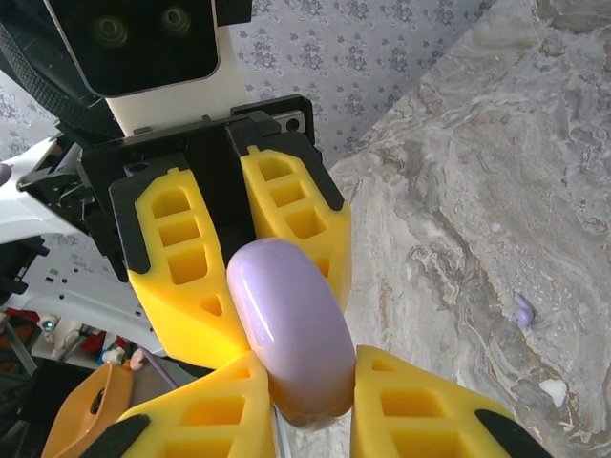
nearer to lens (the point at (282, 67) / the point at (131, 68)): the point at (131, 68)
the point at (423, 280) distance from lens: 45.8 centimeters
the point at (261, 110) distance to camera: 15.9 centimeters
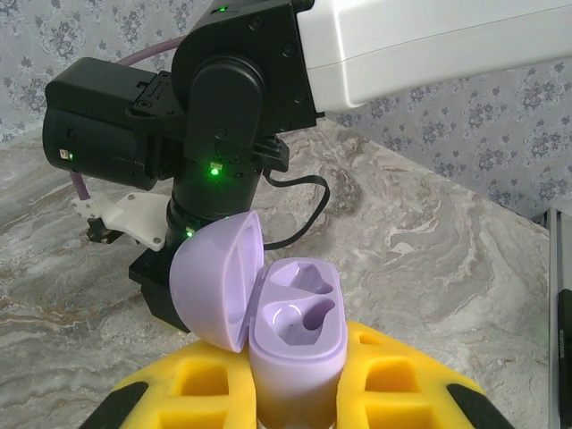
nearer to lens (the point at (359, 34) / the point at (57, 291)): the point at (359, 34)
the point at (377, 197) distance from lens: 54.9 centimeters
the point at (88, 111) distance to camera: 19.6 centimeters
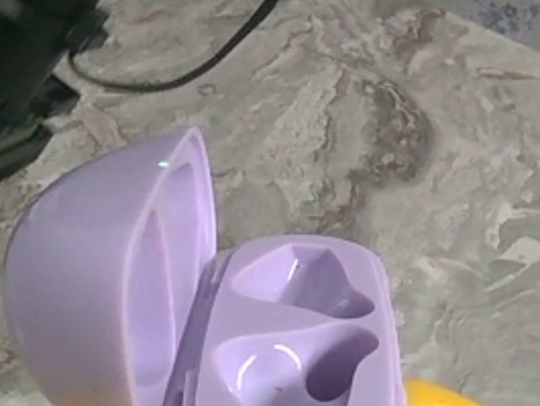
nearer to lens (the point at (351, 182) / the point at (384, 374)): the point at (384, 374)
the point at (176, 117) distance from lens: 52.5 centimeters
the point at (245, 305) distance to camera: 8.7 centimeters
